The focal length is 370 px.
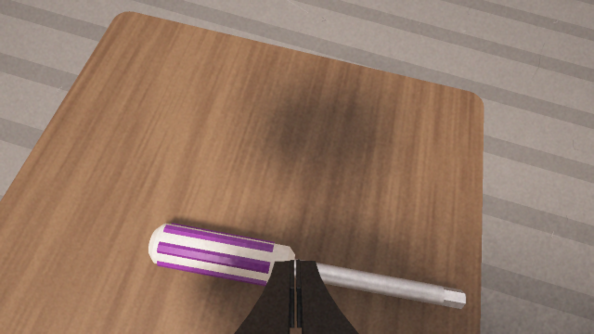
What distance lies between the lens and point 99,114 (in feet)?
0.67

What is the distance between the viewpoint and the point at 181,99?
0.21 meters

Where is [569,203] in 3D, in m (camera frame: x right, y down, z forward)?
(0.149, 0.020, 0.203)

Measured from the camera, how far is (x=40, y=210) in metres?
0.18

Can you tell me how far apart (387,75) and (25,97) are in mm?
208

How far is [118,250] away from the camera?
17.4cm

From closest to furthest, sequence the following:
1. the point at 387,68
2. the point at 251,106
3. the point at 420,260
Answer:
the point at 420,260 → the point at 251,106 → the point at 387,68

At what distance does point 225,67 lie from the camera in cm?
22.3

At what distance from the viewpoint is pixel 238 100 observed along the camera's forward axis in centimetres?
21.4

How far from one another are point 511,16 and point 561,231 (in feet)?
0.51

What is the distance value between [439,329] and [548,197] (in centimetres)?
9.9

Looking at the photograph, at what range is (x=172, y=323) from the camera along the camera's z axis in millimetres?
163

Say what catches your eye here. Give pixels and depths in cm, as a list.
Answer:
- screwdriver [260, 261]: 15.8 cm

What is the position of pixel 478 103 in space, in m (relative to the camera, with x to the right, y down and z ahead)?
(0.110, -0.039, 0.226)

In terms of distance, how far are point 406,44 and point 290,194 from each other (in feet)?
0.43

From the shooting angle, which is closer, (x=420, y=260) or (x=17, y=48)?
(x=420, y=260)

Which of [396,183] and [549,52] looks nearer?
[396,183]

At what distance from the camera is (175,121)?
205 millimetres
